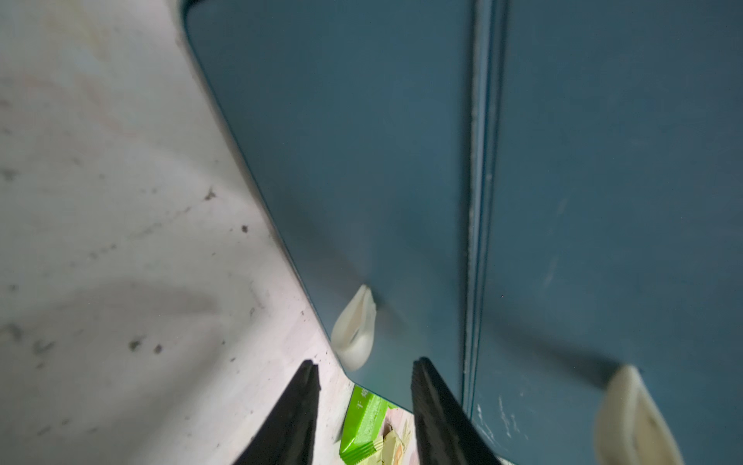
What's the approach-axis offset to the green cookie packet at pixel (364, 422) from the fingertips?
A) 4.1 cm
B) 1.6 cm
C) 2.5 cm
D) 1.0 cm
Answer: A) 4.1 cm
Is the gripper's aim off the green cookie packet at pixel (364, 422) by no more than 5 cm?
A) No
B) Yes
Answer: A) No
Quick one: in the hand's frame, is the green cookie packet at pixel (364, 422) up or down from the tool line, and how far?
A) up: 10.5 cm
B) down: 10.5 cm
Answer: B) down: 10.5 cm
